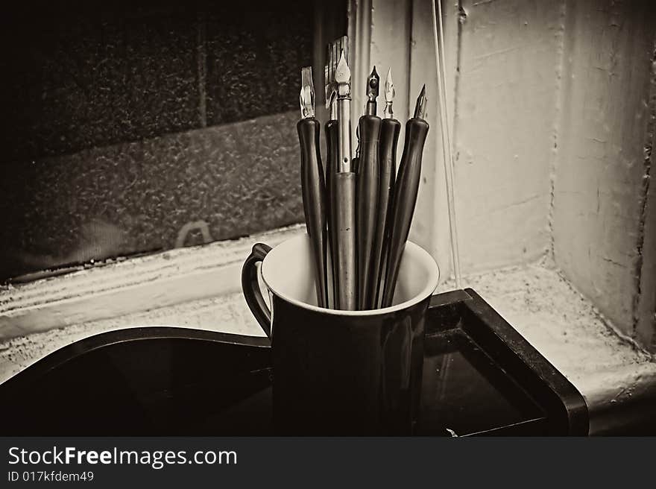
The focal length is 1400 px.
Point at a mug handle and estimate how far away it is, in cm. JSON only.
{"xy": [254, 287], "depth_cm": 72.4}
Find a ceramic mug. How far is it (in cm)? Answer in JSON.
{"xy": [340, 345], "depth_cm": 66.1}
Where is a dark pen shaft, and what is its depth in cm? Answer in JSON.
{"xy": [367, 206], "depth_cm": 67.2}
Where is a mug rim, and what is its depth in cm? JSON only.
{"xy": [367, 312], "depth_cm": 65.3}
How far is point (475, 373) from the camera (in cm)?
77.8
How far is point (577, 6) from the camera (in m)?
0.85
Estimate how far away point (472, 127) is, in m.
0.87
